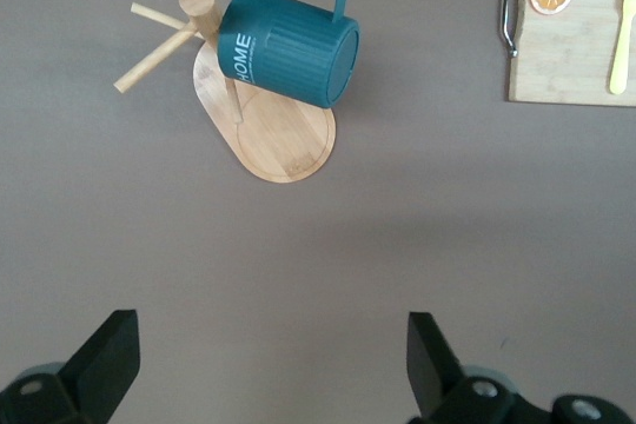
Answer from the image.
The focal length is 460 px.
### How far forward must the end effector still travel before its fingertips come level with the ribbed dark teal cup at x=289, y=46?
198 millimeters

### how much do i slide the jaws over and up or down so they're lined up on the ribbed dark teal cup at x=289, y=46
0 millimeters to the right, then 137 millimeters up

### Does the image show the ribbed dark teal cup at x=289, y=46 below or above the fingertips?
above

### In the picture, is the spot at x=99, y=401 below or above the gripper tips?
below

